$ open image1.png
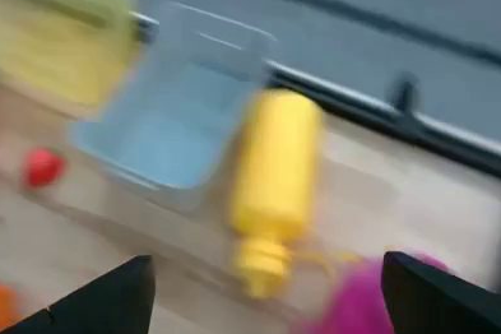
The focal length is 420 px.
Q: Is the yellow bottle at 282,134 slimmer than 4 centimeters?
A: No
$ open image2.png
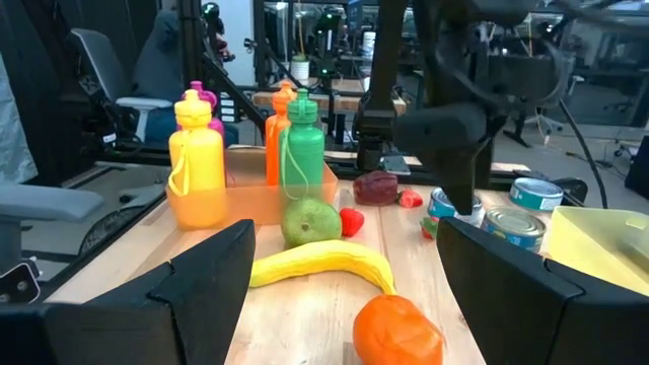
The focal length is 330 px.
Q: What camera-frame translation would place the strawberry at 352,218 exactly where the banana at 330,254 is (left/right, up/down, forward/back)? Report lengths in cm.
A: Left: 3.5 centimeters, down: 3.3 centimeters, back: 9.1 centimeters
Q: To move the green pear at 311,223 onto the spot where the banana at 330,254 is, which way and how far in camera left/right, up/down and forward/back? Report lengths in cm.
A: Right: 2.3 centimeters, down: 3.5 centimeters, back: 2.3 centimeters
